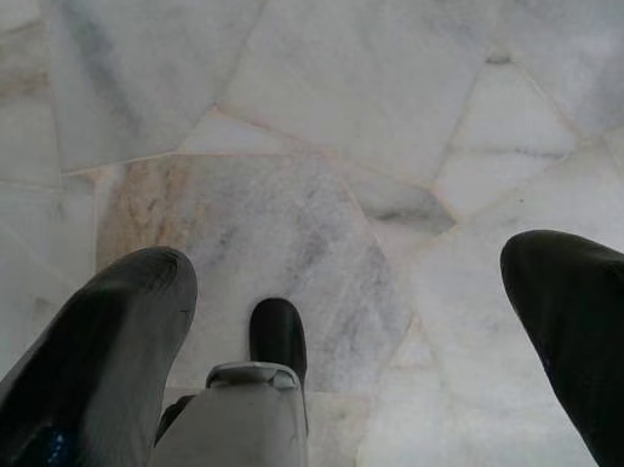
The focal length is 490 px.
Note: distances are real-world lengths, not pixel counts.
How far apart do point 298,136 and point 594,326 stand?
612 mm

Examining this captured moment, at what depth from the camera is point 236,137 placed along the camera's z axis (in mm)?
668

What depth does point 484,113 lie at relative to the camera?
2.205 feet

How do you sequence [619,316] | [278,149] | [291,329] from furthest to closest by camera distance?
[278,149]
[291,329]
[619,316]

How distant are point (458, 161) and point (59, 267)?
560 mm

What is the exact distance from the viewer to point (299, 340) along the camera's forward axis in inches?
24.20

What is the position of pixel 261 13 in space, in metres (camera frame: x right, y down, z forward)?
(-0.071, -0.307, 0.680)

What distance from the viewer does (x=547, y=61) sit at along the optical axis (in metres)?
0.677

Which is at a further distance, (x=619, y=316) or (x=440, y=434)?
(x=440, y=434)

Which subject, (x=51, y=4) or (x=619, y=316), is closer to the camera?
(x=619, y=316)

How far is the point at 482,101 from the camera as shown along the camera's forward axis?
0.673 m

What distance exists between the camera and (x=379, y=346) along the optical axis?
64.8 centimetres

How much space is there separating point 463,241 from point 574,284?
600 mm

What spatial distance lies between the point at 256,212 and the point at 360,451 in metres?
0.340

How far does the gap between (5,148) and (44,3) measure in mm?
222

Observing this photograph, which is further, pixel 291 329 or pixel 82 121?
pixel 82 121

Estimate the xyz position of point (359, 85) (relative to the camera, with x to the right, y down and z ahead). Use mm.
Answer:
(63, -202, 672)

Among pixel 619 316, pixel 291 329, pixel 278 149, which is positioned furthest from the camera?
pixel 278 149

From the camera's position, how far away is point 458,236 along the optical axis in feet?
2.167

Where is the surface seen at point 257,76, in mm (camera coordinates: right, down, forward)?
(-76, -216, 674)

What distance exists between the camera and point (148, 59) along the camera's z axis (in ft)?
2.228

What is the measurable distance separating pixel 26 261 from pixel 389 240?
49.9 cm

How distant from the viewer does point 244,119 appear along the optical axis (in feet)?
2.196
